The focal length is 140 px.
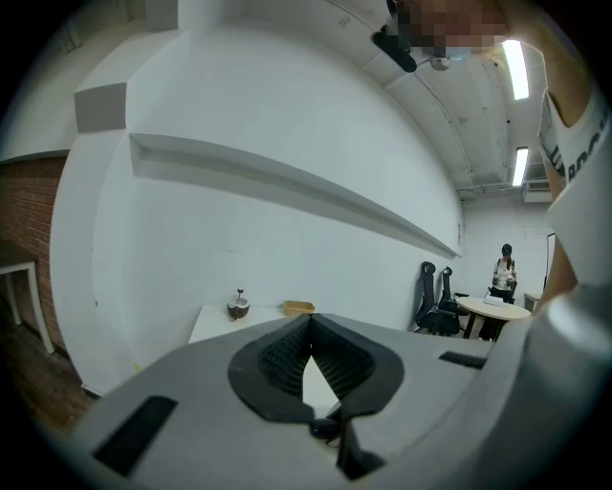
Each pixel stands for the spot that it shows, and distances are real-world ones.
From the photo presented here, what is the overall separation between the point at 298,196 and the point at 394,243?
3.707 feet

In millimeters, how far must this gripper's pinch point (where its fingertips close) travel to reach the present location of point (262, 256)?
715

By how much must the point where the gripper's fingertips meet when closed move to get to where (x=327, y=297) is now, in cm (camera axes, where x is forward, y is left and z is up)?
(88.1, -12.9, -33.2)

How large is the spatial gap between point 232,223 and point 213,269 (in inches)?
10.20

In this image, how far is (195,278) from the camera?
61.6 cm

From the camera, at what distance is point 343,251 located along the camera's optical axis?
1.043 m

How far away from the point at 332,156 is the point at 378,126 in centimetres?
80.1

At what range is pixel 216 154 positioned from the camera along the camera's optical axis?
589mm

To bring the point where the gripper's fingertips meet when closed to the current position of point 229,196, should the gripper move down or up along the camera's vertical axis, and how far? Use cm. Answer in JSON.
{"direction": "up", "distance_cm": 30.0}

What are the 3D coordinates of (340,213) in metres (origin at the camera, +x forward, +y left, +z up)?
(1.026, -0.237, 0.216)

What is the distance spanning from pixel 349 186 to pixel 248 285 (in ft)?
2.804

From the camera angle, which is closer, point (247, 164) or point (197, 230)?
point (197, 230)

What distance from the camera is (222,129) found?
1.670ft

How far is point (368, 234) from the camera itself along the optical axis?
117.5 cm

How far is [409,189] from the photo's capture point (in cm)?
128.6

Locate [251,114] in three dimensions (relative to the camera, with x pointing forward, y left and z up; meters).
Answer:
(0.565, 0.290, 0.665)

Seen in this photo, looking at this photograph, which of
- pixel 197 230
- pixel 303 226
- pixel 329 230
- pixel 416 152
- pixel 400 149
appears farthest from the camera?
pixel 416 152

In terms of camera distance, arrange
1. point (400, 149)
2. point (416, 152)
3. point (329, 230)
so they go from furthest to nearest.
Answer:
point (416, 152) > point (400, 149) > point (329, 230)

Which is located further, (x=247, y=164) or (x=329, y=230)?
(x=329, y=230)

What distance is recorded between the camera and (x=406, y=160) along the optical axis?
1.291 m

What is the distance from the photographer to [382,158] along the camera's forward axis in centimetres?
106.1

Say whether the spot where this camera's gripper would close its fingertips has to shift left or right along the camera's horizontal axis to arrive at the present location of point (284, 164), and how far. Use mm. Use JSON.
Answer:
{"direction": "left", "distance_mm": 129}

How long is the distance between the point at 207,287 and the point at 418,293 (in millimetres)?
2497

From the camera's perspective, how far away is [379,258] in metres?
1.255

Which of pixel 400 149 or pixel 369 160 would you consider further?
pixel 400 149

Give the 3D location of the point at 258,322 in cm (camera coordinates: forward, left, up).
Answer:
(60.3, 23.2, -37.1)

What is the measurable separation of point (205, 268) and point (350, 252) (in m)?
0.957
